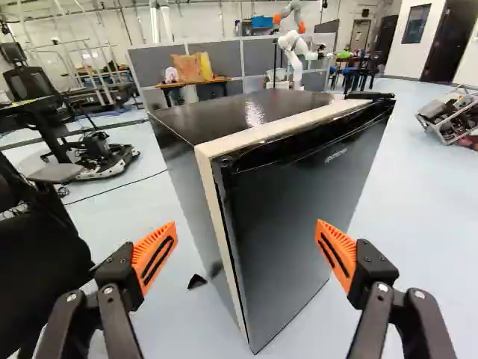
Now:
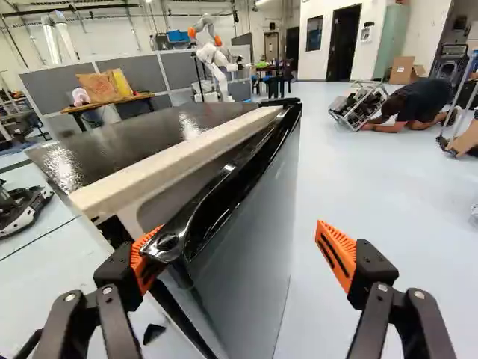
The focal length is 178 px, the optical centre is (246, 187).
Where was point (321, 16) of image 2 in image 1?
[428, 5]
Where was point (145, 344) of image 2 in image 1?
[189, 288]
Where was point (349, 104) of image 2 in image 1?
[445, 111]
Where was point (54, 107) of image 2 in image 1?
[150, 81]
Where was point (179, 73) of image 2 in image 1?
[256, 60]
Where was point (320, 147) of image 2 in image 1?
[395, 156]
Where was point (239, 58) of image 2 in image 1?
[321, 47]
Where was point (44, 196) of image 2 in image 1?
[133, 153]
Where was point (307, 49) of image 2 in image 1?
[403, 42]
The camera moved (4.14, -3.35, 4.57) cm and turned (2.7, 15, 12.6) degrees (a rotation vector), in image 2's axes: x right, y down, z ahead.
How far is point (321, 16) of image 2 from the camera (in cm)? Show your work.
In image 1: (428, 5)
Lens distortion: too large to triangulate
Depth ≈ 546.0 cm
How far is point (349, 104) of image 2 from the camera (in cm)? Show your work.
In image 1: (445, 111)
Lens distortion: too large to triangulate
Depth ≈ 225.8 cm
